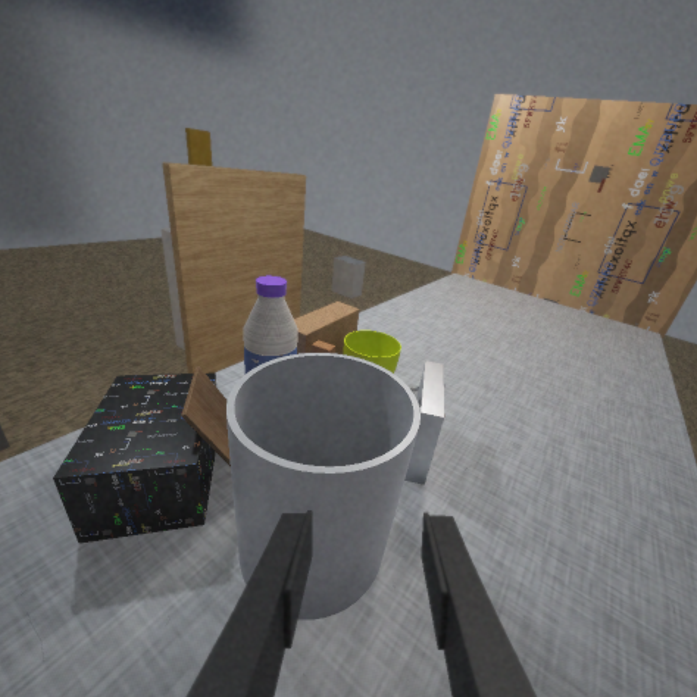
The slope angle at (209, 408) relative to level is 61 degrees.
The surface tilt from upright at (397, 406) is 1 degree.
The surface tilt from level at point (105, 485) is 90 degrees.
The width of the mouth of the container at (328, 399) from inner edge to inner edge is 12.1 cm.
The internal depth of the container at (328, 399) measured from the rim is 15.1 cm.
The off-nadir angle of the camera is 62 degrees.
